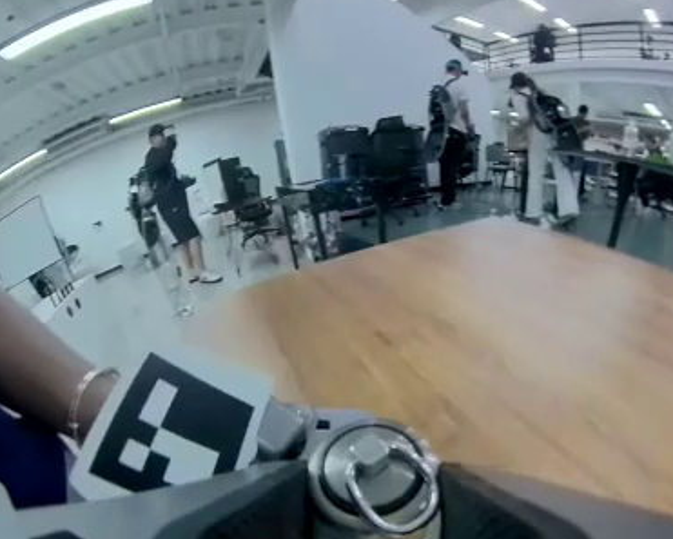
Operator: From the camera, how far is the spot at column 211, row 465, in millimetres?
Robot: about 84 millimetres
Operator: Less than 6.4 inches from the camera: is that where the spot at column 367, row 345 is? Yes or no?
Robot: no
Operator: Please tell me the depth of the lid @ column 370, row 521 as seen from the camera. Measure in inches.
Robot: about 2.5 inches
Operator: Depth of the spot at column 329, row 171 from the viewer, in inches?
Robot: about 107.9 inches
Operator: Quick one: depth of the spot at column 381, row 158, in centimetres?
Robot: about 283.6 centimetres
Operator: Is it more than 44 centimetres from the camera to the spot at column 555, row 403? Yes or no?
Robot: no
